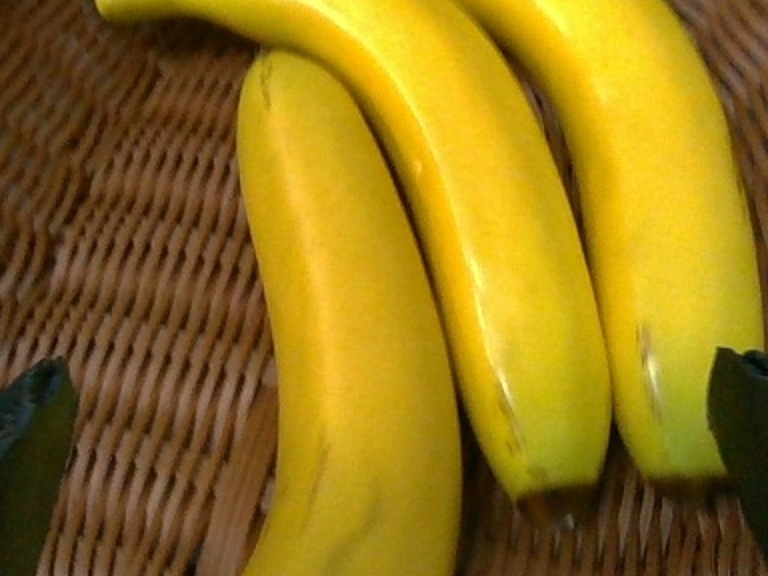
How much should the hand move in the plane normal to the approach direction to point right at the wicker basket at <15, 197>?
Left 9.0 cm and down 4.3 cm.
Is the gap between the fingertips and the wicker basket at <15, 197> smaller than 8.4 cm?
No.
